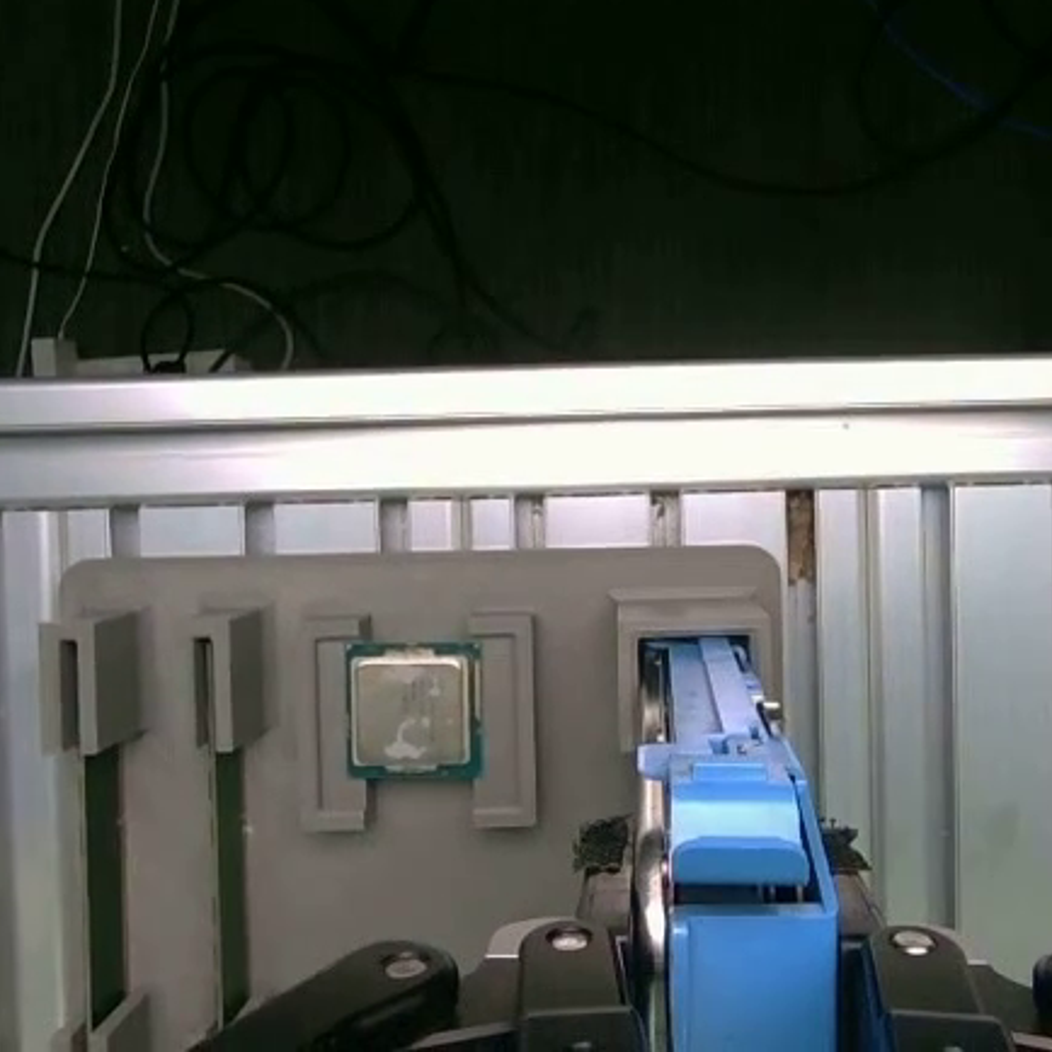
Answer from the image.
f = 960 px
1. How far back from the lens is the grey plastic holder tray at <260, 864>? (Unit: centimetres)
27.4 cm.
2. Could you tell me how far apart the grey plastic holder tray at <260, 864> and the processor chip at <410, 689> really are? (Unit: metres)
approx 0.072 m
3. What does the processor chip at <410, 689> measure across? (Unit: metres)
Somewhere near 0.034 m.
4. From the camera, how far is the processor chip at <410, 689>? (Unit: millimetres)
Roughly 262 mm.
